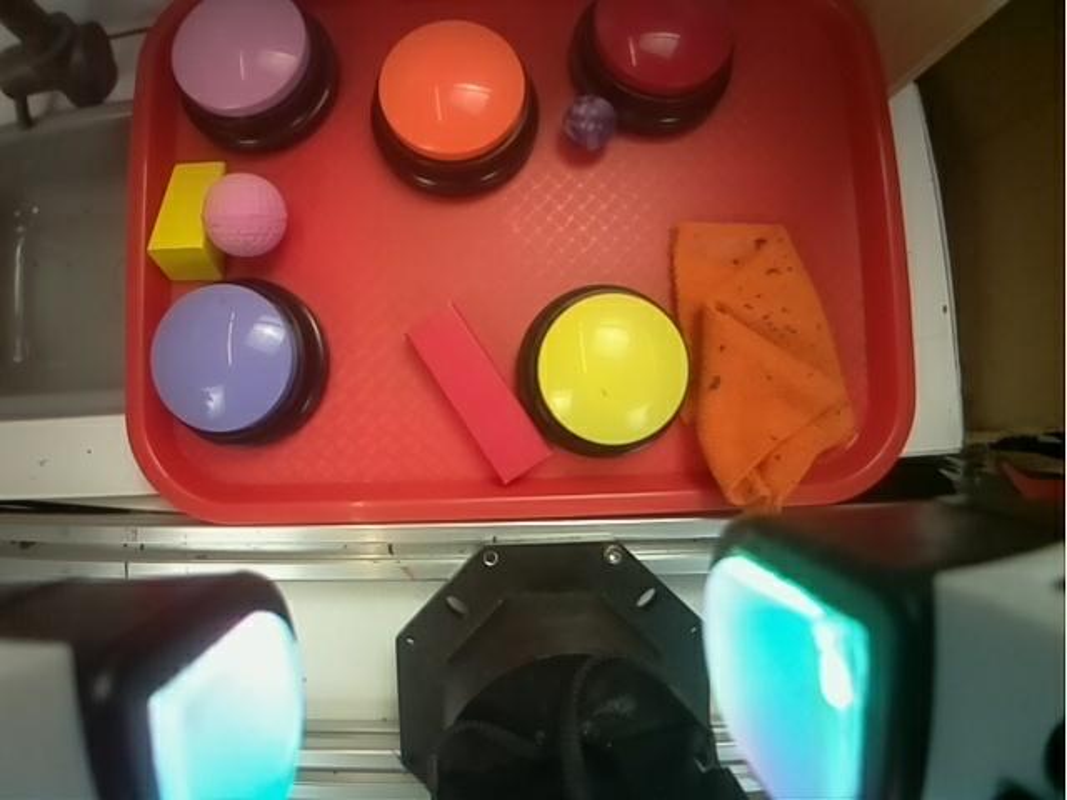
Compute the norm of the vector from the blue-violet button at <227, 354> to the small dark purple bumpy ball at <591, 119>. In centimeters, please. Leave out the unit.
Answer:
21.2
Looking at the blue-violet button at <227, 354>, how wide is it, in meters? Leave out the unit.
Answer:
0.071
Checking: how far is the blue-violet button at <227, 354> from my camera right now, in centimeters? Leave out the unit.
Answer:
25.4
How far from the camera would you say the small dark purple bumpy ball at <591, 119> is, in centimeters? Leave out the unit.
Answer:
27.3
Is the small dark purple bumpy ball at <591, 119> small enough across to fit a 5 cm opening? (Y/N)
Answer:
Y
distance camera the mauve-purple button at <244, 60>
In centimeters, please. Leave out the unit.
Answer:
25.9
